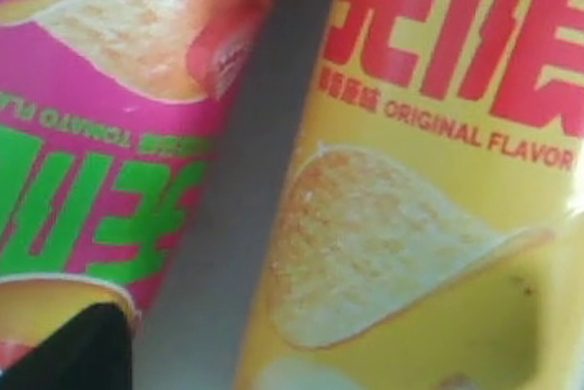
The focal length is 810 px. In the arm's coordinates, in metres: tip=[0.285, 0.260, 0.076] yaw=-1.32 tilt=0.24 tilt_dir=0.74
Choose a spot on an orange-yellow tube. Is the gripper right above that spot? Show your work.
Orange-yellow tube: pixel (472, 163)
Where the gripper would land: (374, 334)
Offset right in the image ≈ 0.014 m
Offset up in the image ≈ 0.028 m
Image right, in the arm's axes = (cos(yaw), sin(yaw)) = (cos(-1.32), sin(-1.32)) = (0.248, -0.969)
Image up, in the arm's axes = (-sin(yaw), cos(yaw)) = (0.969, 0.248)
Move = offset right × image right + offset up × image up = 0.014 × (0.248, -0.969) + 0.028 × (0.969, 0.248) = (0.031, -0.007) m
New position = tip + move = (0.285, 0.260) + (0.031, -0.007) = (0.316, 0.253) m
Distance to move = √(0.031² + (-0.007)²) = 0.032 m
Lined up (within 0.02 m)? 0.032 ≥ 0.02, so no
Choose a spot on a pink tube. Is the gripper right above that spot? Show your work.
Pink tube: pixel (96, 32)
Where the gripper would land: (374, 334)
Offset right in the image ≈ -0.046 m
Offset up in the image ≈ 0.047 m
Image right, in the arm's axes = (cos(yaw), sin(yaw)) = (cos(-1.32), sin(-1.32)) = (0.248, -0.969)
Image up, in the arm's axes = (-sin(yaw), cos(yaw)) = (0.969, 0.248)
Move = offset right × image right + offset up × image up = -0.046 × (0.248, -0.969) + 0.047 × (0.969, 0.248) = (0.034, 0.056) m
New position = tip + move = (0.285, 0.260) + (0.034, 0.056) = (0.319, 0.316) m
Distance to move = √(0.034² + 0.056²) = 0.066 m
Lined up (within 0.02 m)? 0.066 ≥ 0.02, so no
